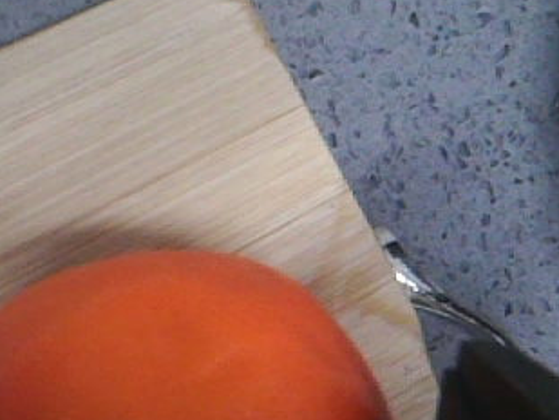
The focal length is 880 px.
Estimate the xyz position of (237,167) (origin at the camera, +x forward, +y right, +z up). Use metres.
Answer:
(0.167, -0.008, 0.008)

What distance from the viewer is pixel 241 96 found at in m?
0.168

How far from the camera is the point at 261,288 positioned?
0.379ft

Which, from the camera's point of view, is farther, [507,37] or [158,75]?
[507,37]

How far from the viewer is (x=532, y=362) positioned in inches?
3.99

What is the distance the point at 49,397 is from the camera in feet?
0.324

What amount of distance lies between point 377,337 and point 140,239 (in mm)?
48

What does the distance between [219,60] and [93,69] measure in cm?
2.4

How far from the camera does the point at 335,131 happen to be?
19.1cm

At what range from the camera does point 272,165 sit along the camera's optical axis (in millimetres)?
169

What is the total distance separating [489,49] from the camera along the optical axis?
203 mm

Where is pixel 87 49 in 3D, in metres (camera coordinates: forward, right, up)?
(0.161, -0.035, 0.030)

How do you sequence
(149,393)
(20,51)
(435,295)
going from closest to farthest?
(149,393) < (20,51) < (435,295)

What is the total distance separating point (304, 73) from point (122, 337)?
0.100 m

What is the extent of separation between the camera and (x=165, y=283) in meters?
0.112

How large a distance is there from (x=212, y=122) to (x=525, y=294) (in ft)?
0.262

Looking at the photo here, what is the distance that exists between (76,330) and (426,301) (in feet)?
0.308

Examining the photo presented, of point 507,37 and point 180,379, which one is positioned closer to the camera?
point 180,379

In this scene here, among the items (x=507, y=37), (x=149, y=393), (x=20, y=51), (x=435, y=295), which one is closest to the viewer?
(x=149, y=393)

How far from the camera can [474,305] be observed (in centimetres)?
19.4

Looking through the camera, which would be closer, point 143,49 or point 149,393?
point 149,393

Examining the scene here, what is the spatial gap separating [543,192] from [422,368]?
2.16 inches

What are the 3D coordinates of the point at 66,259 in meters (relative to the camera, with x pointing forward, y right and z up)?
(0.156, -0.038, -0.009)
